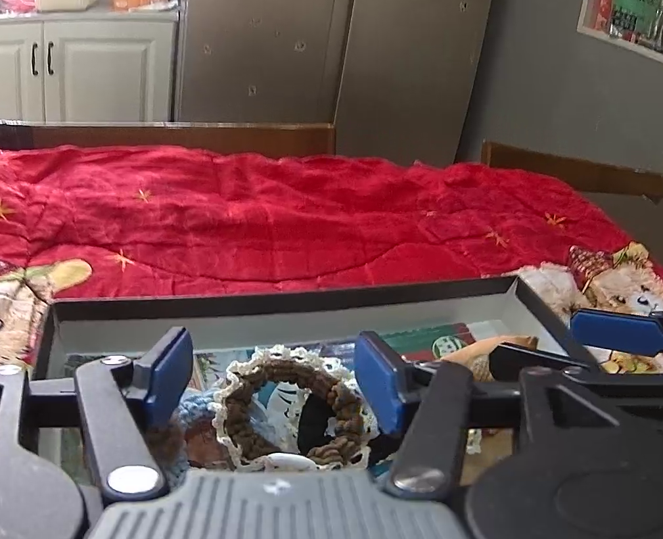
1. what's the gap in depth from the spot at pixel (468, 287) to the spot at pixel (329, 131)
Roughly is fine.
about 28 centimetres
2. what's the gap in depth from the spot at pixel (237, 204) to the spot at pixel (468, 29)
Roughly is fine.
about 92 centimetres
3. what's the gap in depth from the spot at pixel (594, 83) to the spot at pixel (517, 9)
Roughly is fine.
about 20 centimetres
